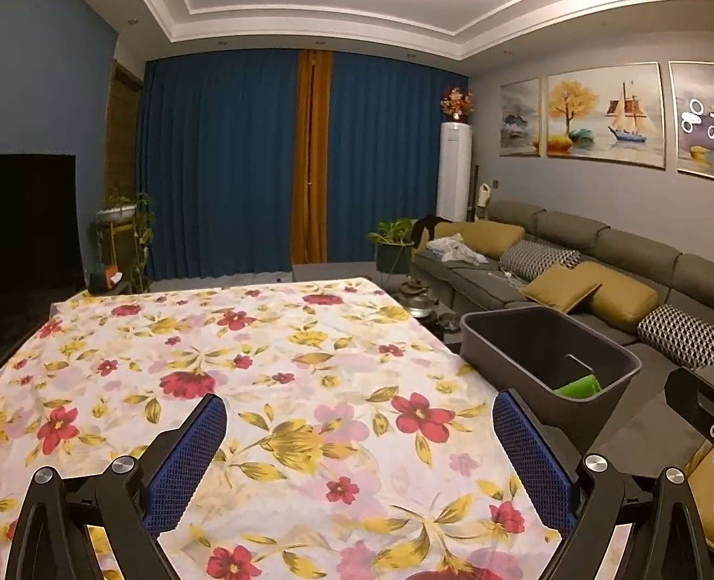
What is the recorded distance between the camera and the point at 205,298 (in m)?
0.65

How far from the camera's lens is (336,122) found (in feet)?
10.06

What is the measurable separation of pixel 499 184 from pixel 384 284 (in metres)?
2.21

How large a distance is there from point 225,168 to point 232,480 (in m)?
3.23

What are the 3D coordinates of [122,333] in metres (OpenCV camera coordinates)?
(-0.414, 0.071, 0.472)

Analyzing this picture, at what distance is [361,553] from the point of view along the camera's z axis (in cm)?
17.9

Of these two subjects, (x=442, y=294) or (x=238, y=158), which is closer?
(x=442, y=294)

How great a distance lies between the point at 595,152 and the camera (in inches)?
73.04

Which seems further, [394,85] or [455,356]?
[394,85]

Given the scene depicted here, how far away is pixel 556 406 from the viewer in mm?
279

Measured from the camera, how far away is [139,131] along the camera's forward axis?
8.221ft

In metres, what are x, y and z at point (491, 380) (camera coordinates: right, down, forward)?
(0.169, 0.114, 0.382)

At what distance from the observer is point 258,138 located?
2917 mm

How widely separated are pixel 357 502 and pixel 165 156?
135.73 inches

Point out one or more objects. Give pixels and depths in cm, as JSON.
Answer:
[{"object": "flowery tablecloth", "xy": [283, 372], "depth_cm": 40.6}]

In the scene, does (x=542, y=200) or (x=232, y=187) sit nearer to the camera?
(x=542, y=200)

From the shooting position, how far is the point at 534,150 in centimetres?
248.2

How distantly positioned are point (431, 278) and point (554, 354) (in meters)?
2.13
